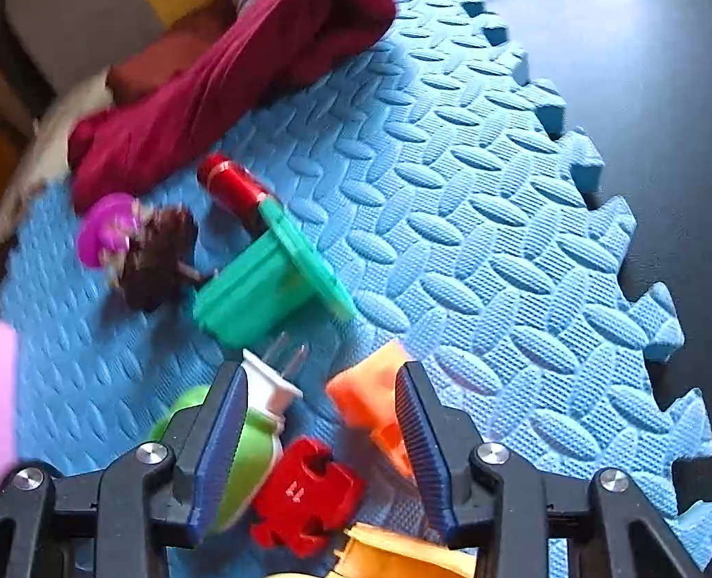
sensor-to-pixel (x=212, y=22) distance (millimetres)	648
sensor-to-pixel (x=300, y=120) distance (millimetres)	269
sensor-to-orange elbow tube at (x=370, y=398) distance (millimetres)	133
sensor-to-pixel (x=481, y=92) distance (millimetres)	221
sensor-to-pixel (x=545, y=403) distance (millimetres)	144
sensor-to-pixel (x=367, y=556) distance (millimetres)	136
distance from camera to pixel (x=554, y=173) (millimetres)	182
